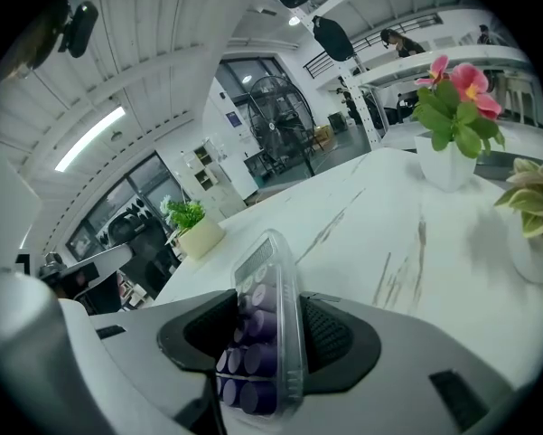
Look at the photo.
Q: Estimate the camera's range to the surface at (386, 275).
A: 92 mm
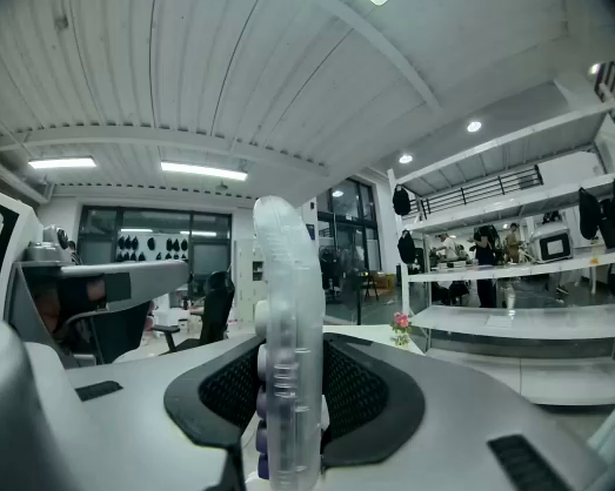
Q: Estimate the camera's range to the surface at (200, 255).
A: 3512 mm
